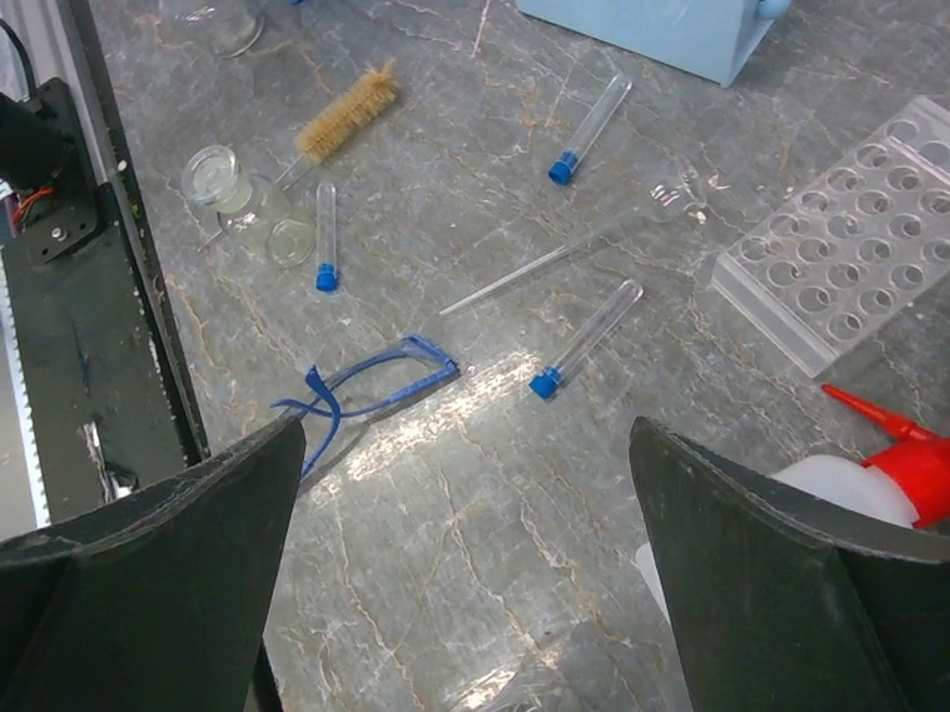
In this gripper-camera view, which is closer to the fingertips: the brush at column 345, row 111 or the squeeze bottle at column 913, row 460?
the squeeze bottle
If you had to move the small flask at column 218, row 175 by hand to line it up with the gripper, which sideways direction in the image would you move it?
right
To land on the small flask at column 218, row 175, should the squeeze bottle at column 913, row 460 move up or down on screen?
up
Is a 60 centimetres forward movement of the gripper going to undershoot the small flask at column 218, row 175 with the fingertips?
no
